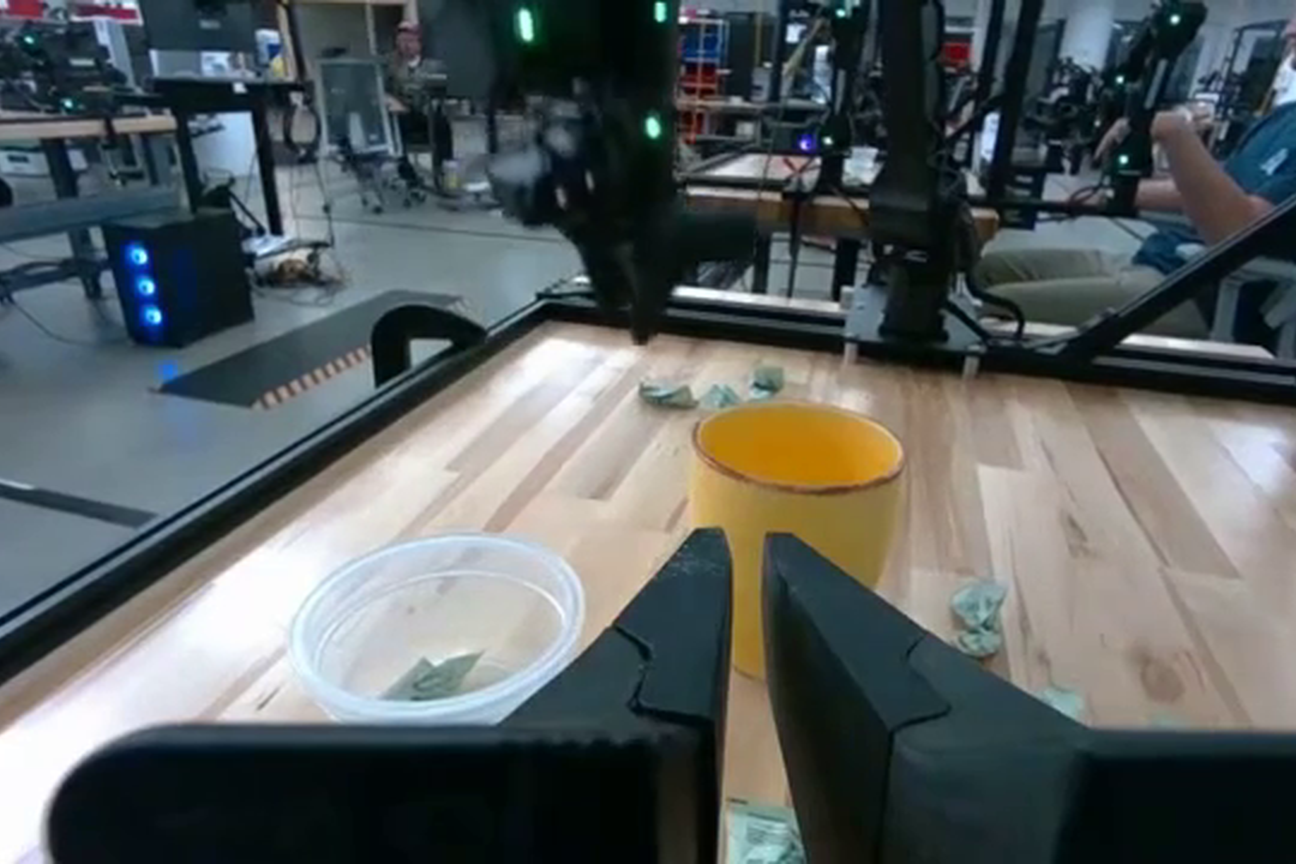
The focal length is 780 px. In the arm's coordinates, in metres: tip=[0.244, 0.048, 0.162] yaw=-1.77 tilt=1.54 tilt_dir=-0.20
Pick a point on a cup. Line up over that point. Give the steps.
Cup: at (798, 490)
Where the gripper would land: below the image
Error right in the image ≈ 0.032 m
Error up in the image ≈ 0.159 m
Image right, in the arm's axes = (cos(yaw), sin(yaw)) = (cos(-1.77), sin(-1.77)) = (-0.198, -0.980)
Image up, in the arm's axes = (-sin(yaw), cos(yaw)) = (0.980, -0.198)
Move = error right × image right + error up × image up = 0.032 × (-0.198, -0.980) + 0.159 × (0.980, -0.198) = (0.149, -0.063) m
New position = tip + move = (0.244, 0.048) + (0.149, -0.063) = (0.393, -0.015) m
Distance to move = √(0.149² + (-0.063)²) = 0.162 m
Lined up before the move (within 0.02 m)? 0.162 ≥ 0.02, so no
